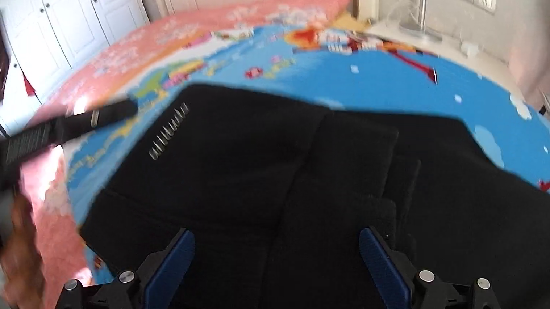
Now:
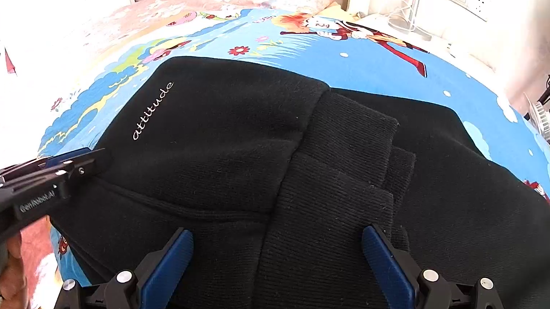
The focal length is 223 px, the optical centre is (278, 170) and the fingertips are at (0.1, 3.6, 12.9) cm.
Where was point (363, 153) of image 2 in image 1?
[363, 167]
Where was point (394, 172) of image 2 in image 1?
[397, 181]
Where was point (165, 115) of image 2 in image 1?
[182, 140]
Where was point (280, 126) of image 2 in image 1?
[284, 148]
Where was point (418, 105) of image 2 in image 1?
[423, 118]
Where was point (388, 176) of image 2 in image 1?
[390, 185]
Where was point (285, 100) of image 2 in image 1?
[289, 125]
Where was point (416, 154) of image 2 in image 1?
[421, 161]
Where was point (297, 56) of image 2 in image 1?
[309, 76]
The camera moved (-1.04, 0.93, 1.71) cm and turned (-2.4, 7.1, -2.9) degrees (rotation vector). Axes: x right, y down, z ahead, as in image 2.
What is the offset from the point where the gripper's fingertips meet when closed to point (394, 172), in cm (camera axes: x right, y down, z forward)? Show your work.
Same point in image 1: (397, 181)
Lens distortion: large, but it has little effect on this depth
Without the rotation = (397, 181) rotated by (2.4, -7.1, 2.9) degrees = (363, 176)
Shift in x = 363 - 394 = -31 px
Pixels from centre = 363 - 278 = 85 px
Depth = (focal length · move right - pixels from centre · move ahead) / shift = (223 · (-1.04) - 85 · 1.71) / (-31) = (-231.92 - 145.35) / (-31) = -377.27 / (-31) = 12.2 cm
Right of the camera ≈ 7.0 cm
Down from the camera ≈ 0.1 cm
From the fingertips = (right, down, depth) - fingertips = (7.0, 0.1, 12.2) - (0.1, 3.6, 12.9) = (6.9, -3.5, -0.7) cm
Between the fingers? no
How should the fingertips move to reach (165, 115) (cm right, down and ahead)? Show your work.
Same point in image 1: (182, 140)
Lens distortion: too large to triangulate
Depth ≈ 16.1 cm
Right of the camera ≈ -9.3 cm
Down from the camera ≈ -4.5 cm
From the fingertips = (right, down, depth) - fingertips = (-9.3, -4.5, 16.1) - (0.1, 3.6, 12.9) = (-9.4, -8.1, 3.2) cm
Between the fingers? no
